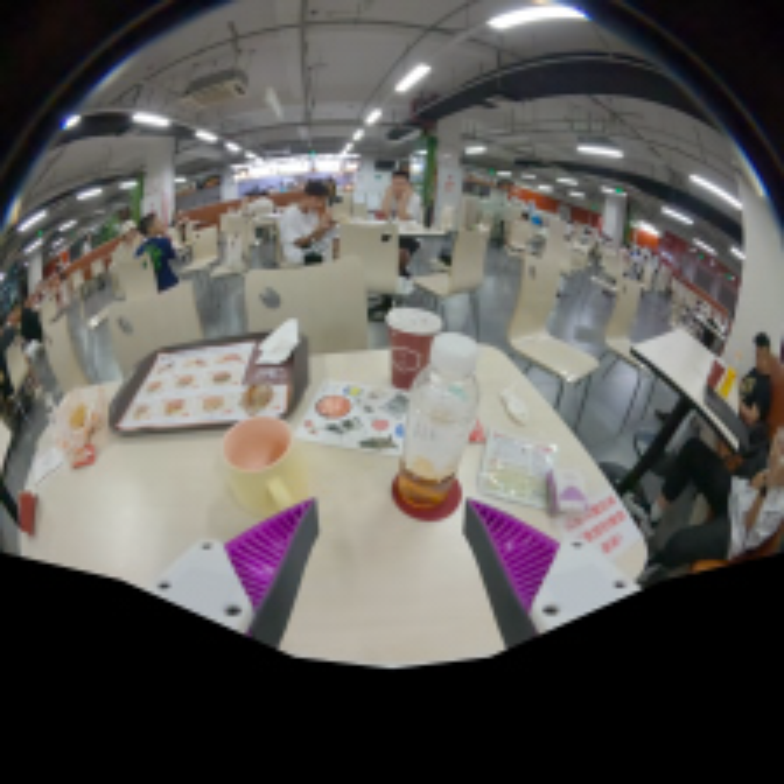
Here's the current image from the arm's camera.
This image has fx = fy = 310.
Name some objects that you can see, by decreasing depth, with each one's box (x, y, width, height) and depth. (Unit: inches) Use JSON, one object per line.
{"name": "beige chair", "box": [186, 228, 34, 45], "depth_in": 107.3}
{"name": "beige chair", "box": [413, 231, 77, 109], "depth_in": 73.8}
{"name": "beige chair", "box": [340, 224, 59, 74], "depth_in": 65.3}
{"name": "beige chair", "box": [598, 280, 46, 150], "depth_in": 58.2}
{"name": "beige chair", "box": [508, 231, 90, 175], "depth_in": 52.8}
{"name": "beige chair", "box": [245, 256, 123, 98], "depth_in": 33.0}
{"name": "beige chair", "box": [108, 284, 95, 94], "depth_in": 26.2}
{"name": "brown serving tray", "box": [108, 332, 200, 106], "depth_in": 21.5}
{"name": "red paper cup", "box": [385, 308, 59, 80], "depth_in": 18.3}
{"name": "clear plastic packet", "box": [480, 430, 76, 81], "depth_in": 15.8}
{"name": "yellow mug", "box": [224, 416, 84, 102], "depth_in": 14.9}
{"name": "red coaster", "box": [392, 476, 70, 46], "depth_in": 14.3}
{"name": "clear plastic bottle", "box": [399, 332, 81, 176], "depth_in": 10.2}

